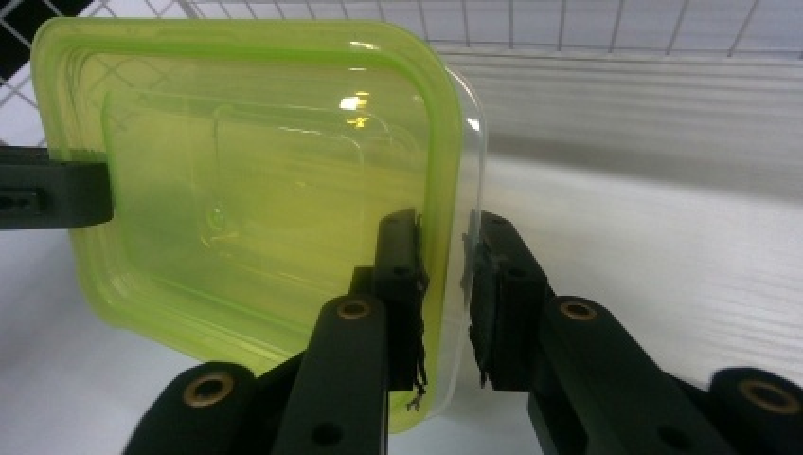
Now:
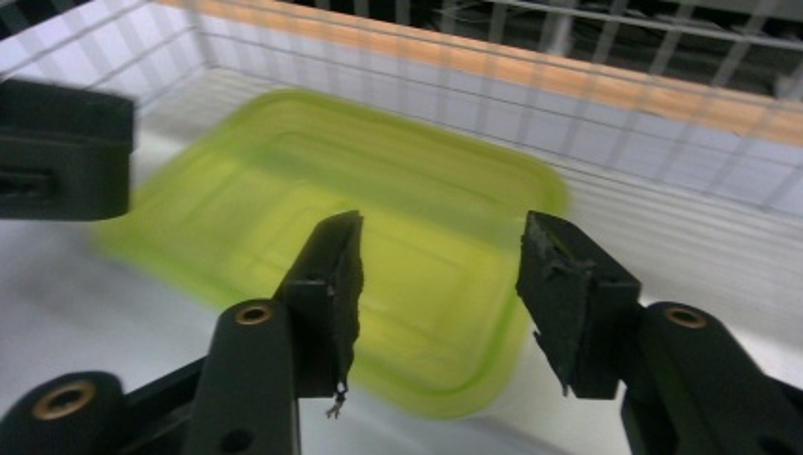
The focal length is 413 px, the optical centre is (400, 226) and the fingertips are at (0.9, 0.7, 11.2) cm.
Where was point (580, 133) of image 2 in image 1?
[573, 15]
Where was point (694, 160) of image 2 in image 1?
[712, 15]
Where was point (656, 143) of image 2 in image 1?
[665, 5]
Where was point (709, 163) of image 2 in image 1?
[732, 15]
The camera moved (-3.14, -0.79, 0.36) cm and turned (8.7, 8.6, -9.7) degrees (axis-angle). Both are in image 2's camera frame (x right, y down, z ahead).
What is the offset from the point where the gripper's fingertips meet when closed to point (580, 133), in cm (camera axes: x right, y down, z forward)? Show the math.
Same point in image 1: (573, 15)
Lens distortion: small
With the camera's turn undone = (573, 15) rotated by (-8.7, -8.6, 9.7) degrees = (521, 120)
Parallax in x = 521 - 580 = -59 px
Pixels from centre = 521 - 400 = 121 px
Depth = (focal length × move right - pixels from centre × move ahead) / parallax = (413 × (-3.14) - 121 × 0.36) / (-59) = (-1296.82 - 43.56) / (-59) = -1340.38 / (-59) = 22.7 cm
Right of the camera = (x - centre x) × depth / focal length = (580 - 400) × 22.7 / 413 = 9.9 cm
Down from the camera = (y - centre y) × depth / focal length = (133 - 226) × 22.7 / 413 = -5.1 cm
From the fingertips = (right, down, depth) - fingertips = (9.9, -5.1, 22.7) - (0.9, 0.7, 11.2) = (9.0, -5.8, 11.5) cm
Between the fingers? no
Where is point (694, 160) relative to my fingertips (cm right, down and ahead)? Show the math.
Same point in image 1: (712, 15)
Lens distortion: small
With the camera's turn undone = (712, 15) rotated by (-8.7, -8.6, 9.7) degrees = (633, 146)
Parallax in x = 633 - 694 = -61 px
Pixels from centre = 633 - 400 = 233 px
Depth = (focal length × move right - pixels from centre × move ahead) / parallax = (413 × (-3.14) - 233 × 0.36) / (-61) = (-1296.82 - 83.88) / (-61) = -1380.7 / (-61) = 22.6 cm
Right of the camera = (x - centre x) × depth / focal length = (694 - 400) × 22.6 / 413 = 16.1 cm
Down from the camera = (y - centre y) × depth / focal length = (160 - 226) × 22.6 / 413 = -3.6 cm
From the fingertips = (right, down, depth) - fingertips = (16.1, -3.6, 22.6) - (0.9, 0.7, 11.2) = (15.2, -4.3, 11.4) cm
Between the fingers? no
